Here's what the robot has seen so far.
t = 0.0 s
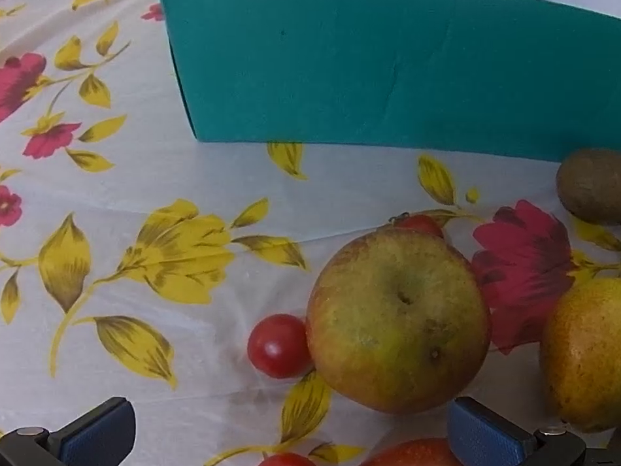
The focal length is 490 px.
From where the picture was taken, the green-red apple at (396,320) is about 6.3 in away.
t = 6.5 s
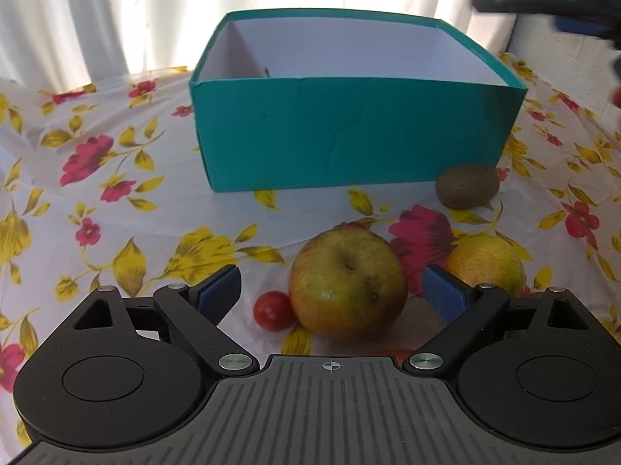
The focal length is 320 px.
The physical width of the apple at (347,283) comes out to 2.6 in.
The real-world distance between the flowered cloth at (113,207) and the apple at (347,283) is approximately 9.2 in.
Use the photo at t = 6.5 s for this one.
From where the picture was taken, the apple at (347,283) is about 6.5 in away.
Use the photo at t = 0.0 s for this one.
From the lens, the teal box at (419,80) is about 8.4 in away.
